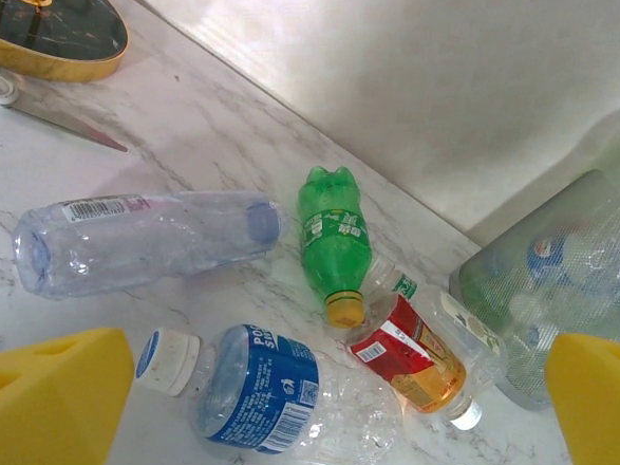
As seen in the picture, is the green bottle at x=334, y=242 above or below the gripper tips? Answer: above
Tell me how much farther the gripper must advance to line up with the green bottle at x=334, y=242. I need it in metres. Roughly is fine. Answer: 0.23 metres
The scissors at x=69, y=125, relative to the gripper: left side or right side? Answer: left
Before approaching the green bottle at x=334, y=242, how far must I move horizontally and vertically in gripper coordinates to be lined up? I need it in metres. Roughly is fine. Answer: 0.01 metres to the left, 0.11 metres down
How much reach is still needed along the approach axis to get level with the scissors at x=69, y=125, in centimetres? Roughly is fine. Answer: 22 centimetres
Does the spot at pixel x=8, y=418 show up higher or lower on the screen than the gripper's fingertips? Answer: lower
